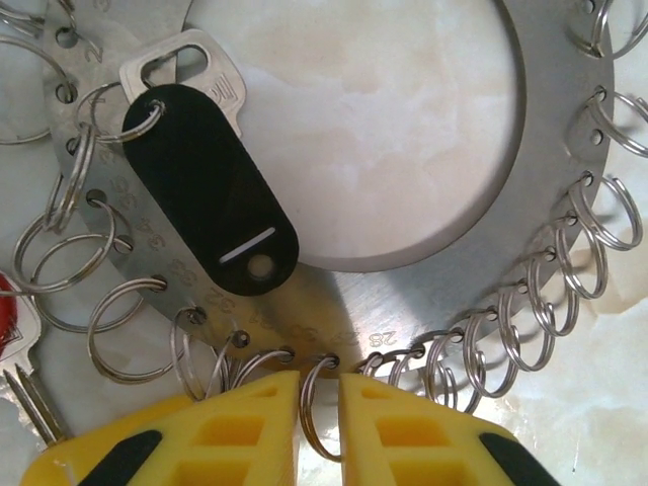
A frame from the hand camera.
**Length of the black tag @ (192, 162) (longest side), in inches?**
around 1.9in

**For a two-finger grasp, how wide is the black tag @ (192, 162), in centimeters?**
That'd be about 2.2cm.

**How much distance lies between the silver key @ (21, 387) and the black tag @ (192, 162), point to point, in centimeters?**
~6.6cm

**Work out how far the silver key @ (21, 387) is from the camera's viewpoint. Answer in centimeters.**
9.1cm.

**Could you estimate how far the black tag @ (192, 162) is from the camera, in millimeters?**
83mm.

